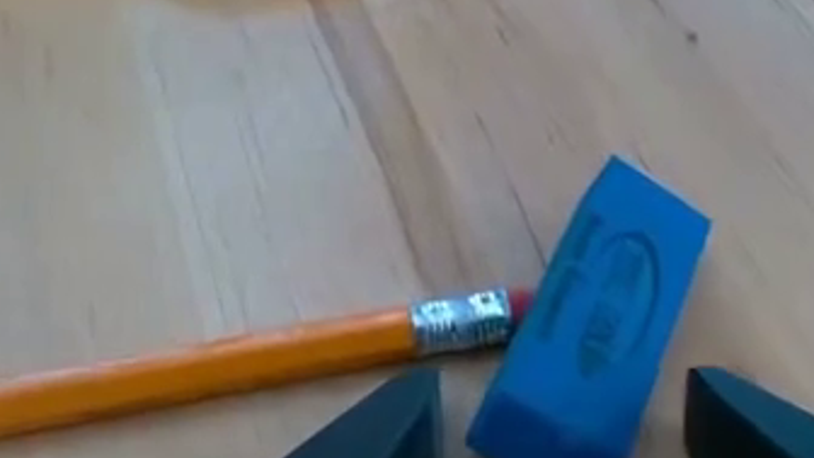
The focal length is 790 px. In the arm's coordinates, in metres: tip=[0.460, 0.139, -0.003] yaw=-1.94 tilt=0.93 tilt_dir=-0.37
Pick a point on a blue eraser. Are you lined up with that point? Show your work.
Blue eraser: at (587, 328)
Spot straight below the gripper: (576, 397)
Offset right in the picture ≈ 0.001 m
Offset up in the picture ≈ 0.009 m
Picture right, in the arm's axes = (cos(yaw), sin(yaw)) = (cos(-1.94), sin(-1.94)) = (-0.361, -0.933)
Picture up, in the arm's axes = (-sin(yaw), cos(yaw)) = (0.933, -0.361)
Move = offset right · picture right + offset up · picture up = 0.001 · (-0.361, -0.933) + 0.009 · (0.933, -0.361) = (0.008, -0.004) m
Target = tip + move = (0.460, 0.139) + (0.008, -0.004) = (0.468, 0.135) m
Length of the move = √(0.008² + (-0.004)²) = 0.009 m
Lined up (within 0.02 m)? 0.009 < 0.02, so yes
